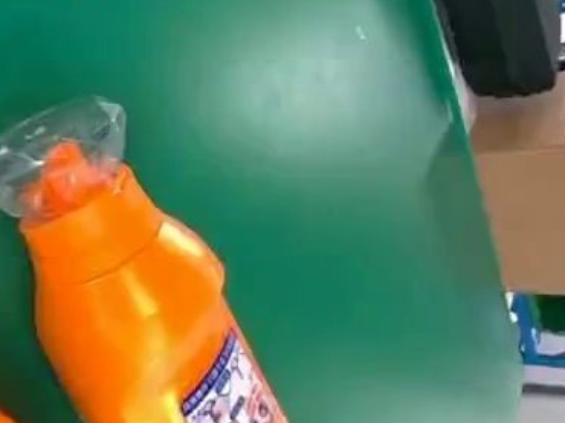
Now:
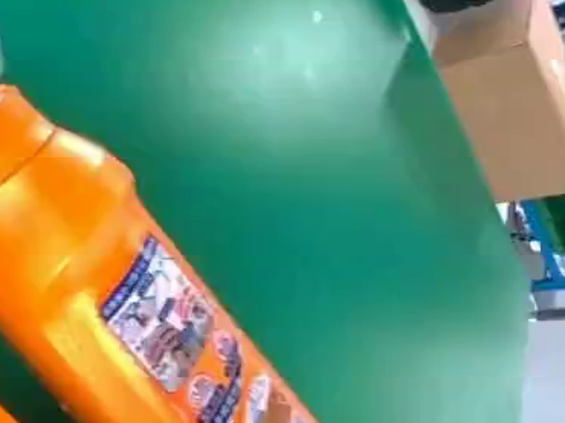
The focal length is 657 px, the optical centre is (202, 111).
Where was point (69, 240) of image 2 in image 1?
[166, 336]
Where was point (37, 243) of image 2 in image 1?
[135, 335]
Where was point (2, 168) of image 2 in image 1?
[113, 256]
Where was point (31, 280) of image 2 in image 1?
[124, 370]
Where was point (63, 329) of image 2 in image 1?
[145, 422]
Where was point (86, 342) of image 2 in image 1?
out of view
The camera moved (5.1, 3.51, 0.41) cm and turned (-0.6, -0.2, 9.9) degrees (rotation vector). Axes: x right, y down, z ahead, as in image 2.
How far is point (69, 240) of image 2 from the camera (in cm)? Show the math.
Same point in image 1: (166, 336)
Lens distortion: small
With the camera's turn undone = (166, 336) rotated by (0.6, 0.2, -9.9) degrees = (207, 331)
Shift in x = 207 - 69 = 138 px
Pixels from centre = 207 - 202 = 5 px
Depth = (focal length * move right - pixels from centre * move ahead) / shift = (657 * 5.1 - 5 * 0.41) / 138 = (3350.7 - 2.05) / 138 = 3348.65 / 138 = 24.3 cm
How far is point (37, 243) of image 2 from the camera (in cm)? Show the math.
Same point in image 1: (135, 335)
Lens distortion: small
With the camera's turn undone = (135, 335) rotated by (0.6, 0.2, -9.9) degrees = (176, 335)
Shift in x = 176 - 37 = 139 px
Pixels from centre = 176 - 202 = -26 px
Depth = (focal length * move right - pixels from centre * move ahead) / shift = (657 * 5.1 - (-26) * 0.41) / 139 = (3350.7 - (-10.66)) / 139 = 3361.36 / 139 = 24.2 cm
